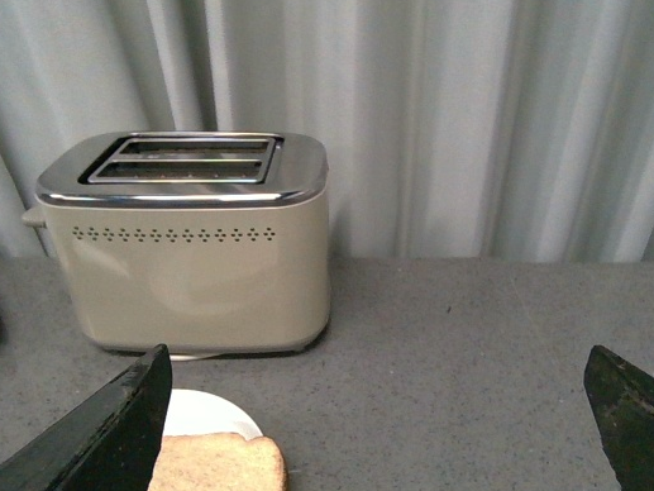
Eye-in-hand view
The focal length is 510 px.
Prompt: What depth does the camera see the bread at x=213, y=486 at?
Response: ~35.8 cm

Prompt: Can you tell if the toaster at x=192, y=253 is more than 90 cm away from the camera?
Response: No

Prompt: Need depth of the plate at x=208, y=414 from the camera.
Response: ~42.7 cm

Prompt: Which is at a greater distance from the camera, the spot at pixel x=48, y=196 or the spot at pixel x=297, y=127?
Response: The spot at pixel x=297, y=127

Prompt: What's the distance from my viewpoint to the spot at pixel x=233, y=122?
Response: ~58.4 cm

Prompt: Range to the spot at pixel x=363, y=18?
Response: ~51.4 cm

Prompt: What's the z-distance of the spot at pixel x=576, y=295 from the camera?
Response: ~58.7 cm

